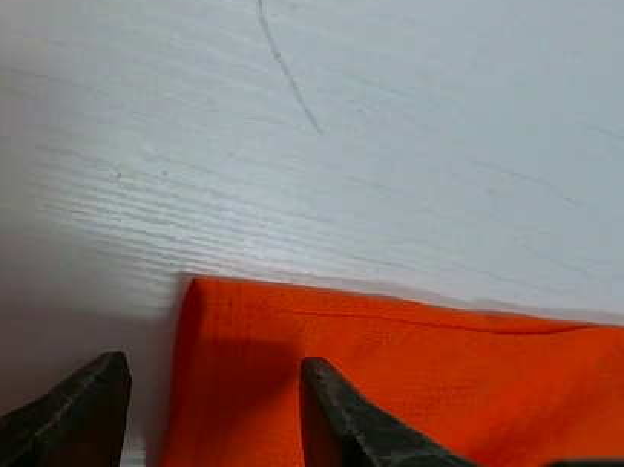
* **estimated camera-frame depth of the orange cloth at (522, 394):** 197 mm
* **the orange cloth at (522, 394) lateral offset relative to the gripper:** right 101 mm
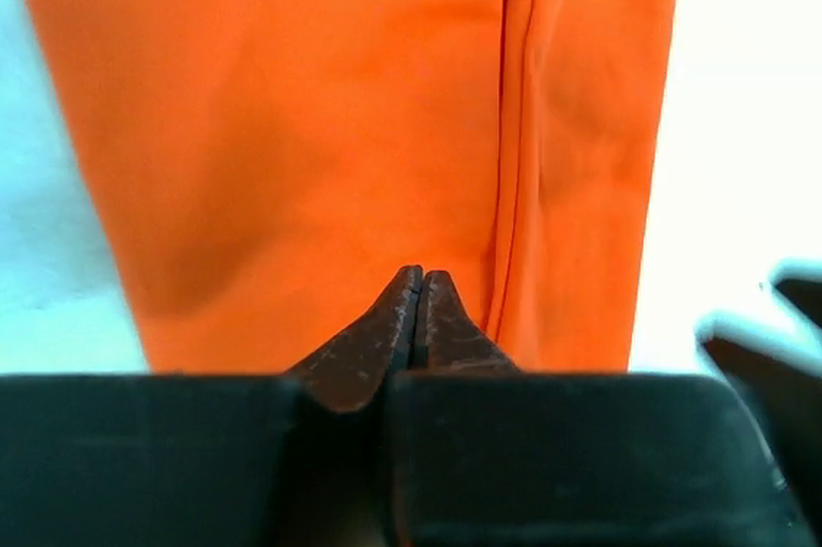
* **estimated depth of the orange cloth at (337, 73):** 182 mm
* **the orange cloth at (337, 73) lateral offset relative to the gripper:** left 29 mm
